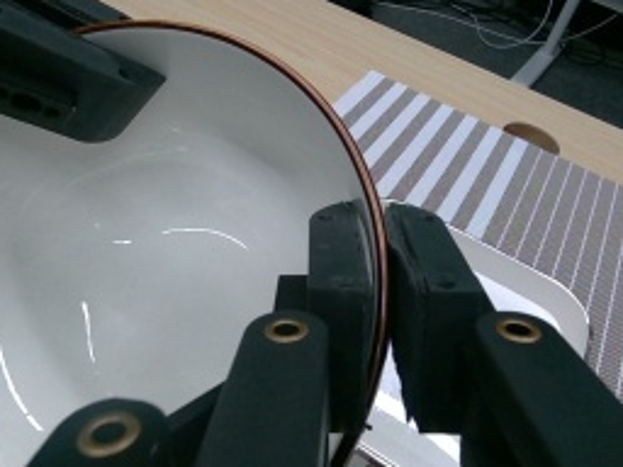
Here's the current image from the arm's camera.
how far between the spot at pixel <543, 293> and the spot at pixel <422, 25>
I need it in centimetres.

181.9cm

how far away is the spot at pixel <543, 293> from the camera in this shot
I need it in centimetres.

30.8cm

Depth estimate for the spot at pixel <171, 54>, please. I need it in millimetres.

101mm

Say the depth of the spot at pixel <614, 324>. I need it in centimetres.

31.6cm

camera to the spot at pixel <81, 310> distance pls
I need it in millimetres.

136mm

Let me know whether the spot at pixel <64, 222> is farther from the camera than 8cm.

yes

